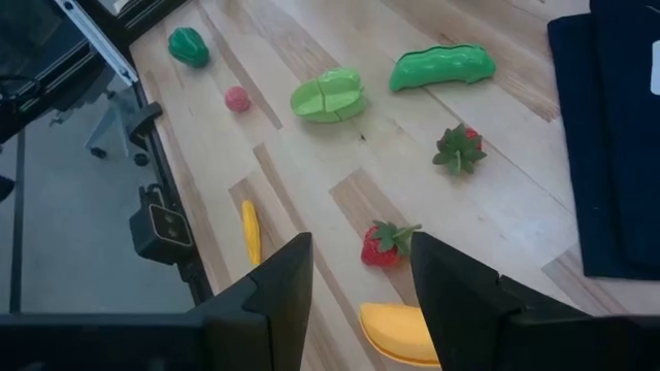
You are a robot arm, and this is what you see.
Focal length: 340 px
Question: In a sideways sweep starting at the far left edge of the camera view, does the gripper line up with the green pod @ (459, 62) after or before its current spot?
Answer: After.

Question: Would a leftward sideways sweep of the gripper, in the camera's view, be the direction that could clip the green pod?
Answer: No.

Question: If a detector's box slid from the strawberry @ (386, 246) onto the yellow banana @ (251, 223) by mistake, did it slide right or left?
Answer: Left.

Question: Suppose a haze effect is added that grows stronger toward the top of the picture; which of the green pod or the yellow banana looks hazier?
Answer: The green pod.

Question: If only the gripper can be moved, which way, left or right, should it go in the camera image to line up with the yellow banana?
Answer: Left.

